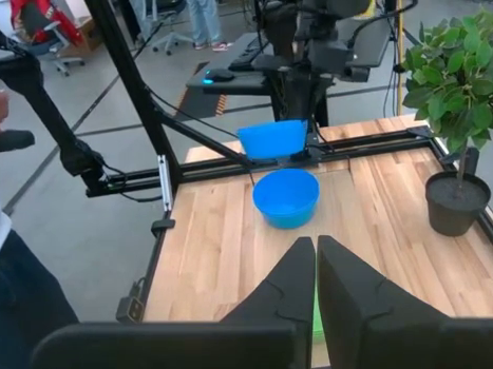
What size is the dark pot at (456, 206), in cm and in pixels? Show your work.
Real size ≈ 10.6 cm
Edge pixels: (458, 183), (458, 235)
Apparent size = 235 − 183 = 52 px
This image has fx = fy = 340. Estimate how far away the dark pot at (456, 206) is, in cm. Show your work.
Distance from the camera = focal length × real size ÷ apparent size = 340 × 10.6 ÷ 52 = 69.3 cm
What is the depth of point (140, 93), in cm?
81.9
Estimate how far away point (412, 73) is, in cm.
51.7
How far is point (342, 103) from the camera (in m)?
2.792
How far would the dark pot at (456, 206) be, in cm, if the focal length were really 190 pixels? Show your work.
Distance from the camera = focal length × real size ÷ apparent size = 190 × 10.6 ÷ 52 = 38.7 cm
